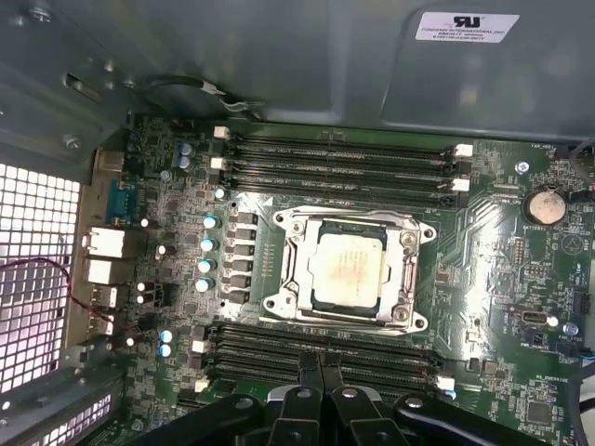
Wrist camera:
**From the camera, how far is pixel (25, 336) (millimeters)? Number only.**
190

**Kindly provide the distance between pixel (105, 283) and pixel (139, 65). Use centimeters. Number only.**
13

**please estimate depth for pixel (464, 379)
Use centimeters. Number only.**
22

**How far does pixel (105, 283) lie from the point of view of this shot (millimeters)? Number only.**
226

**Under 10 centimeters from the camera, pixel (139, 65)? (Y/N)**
N

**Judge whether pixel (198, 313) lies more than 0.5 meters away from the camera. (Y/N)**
N

